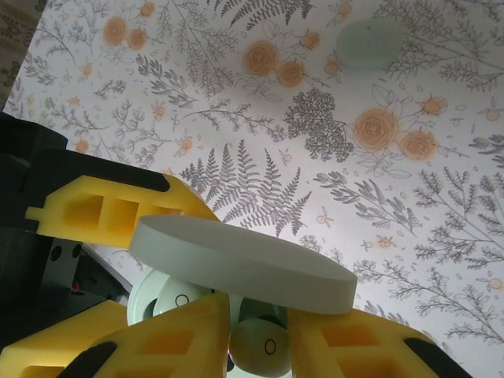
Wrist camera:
[request] Estimate how far the earbud at column 177, row 293 sits to the left or right of the gripper tips. Tell me briefly.
[reply] Just about 2.3 cm to the left.
[request] What's the distance from my viewpoint to the earbud at column 177, row 293? Tell me briefly.
[reply] The depth is 8.9 cm.
